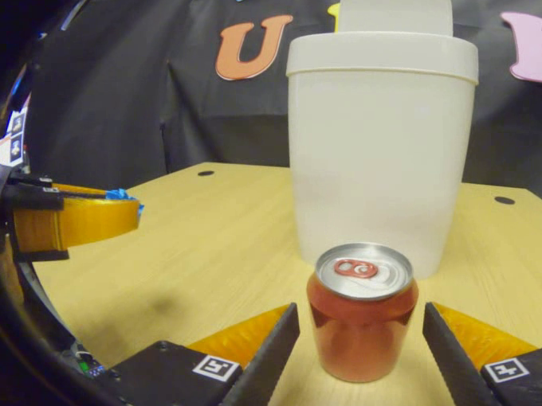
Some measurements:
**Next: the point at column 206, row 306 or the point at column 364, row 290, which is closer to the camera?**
The point at column 364, row 290

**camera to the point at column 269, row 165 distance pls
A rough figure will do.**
90 cm

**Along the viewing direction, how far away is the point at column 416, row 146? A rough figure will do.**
20 cm

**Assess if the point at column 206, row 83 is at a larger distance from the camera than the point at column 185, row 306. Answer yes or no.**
Yes

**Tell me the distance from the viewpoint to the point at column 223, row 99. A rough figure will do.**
90 cm

